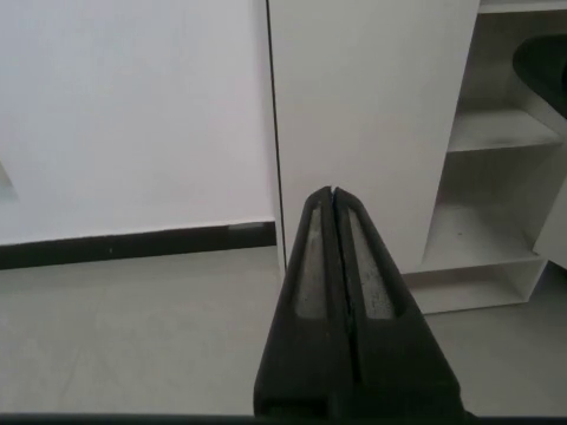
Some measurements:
Tell which is farther away: point <468, 187> or point <96, 93>.
A: point <96, 93>
B: point <468, 187>
B: point <468, 187>
depth from camera for point <497, 37>
A: 651 millimeters
B: 309 millimeters
C: 147 millimeters
D: 1373 millimeters
A: 651 millimeters
How far does the camera sit from point <58, 123>?
A: 165 millimeters
B: 1411 millimeters
C: 689 millimeters
D: 337 millimeters
C: 689 millimeters
Does point <526, 242> lie farther from the camera than point <111, 254>?
A: No
B: Yes
A: No
